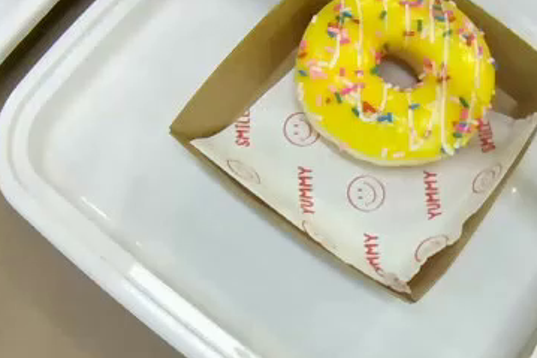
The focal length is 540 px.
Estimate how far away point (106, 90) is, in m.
0.243
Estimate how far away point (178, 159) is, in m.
0.245
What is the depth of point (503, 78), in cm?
26.4
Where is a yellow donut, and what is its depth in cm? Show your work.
Pixel: (385, 123)
Edge pixels: (306, 30), (481, 117)
Size in pixels = sqrt((481 - 306)^2 + (117 - 30)^2) = 195 px
Actual size: about 9.0 cm
Distance = focal length * actual size / size in pixels = 540 * 9.0 / 195 = 24.9 cm
